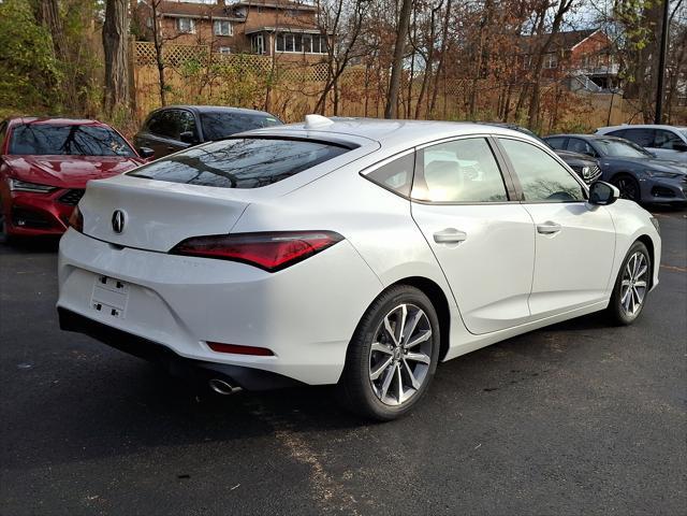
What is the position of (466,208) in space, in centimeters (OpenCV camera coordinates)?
(67, -27, 369)

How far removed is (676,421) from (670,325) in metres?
1.99

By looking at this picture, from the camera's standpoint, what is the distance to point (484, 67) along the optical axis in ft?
78.3

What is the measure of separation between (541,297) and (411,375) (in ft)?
3.92

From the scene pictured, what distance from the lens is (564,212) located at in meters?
4.35

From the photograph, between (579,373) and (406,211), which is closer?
(406,211)

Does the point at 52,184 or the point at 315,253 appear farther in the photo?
the point at 52,184

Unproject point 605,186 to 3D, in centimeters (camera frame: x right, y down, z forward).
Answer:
(179, -49, 459)

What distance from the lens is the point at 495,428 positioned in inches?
135

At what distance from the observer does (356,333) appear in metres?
3.13

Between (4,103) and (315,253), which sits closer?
(315,253)

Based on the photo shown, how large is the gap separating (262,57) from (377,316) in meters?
18.9

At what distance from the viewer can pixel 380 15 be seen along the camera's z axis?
846 inches

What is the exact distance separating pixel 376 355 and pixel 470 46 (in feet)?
71.6

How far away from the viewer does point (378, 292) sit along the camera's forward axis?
311 cm

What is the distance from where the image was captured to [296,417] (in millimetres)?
3504

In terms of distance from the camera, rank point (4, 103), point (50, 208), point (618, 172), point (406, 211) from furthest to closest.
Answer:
point (4, 103) → point (618, 172) → point (50, 208) → point (406, 211)

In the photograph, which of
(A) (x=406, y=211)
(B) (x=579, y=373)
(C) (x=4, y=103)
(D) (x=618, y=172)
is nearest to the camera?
(A) (x=406, y=211)

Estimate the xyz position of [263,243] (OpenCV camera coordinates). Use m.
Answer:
(-0.34, -0.06, 2.83)

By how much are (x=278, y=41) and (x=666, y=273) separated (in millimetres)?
21168

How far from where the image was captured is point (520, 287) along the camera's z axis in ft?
13.1

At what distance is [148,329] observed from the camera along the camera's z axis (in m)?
3.00

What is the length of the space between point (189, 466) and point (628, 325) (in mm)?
3707
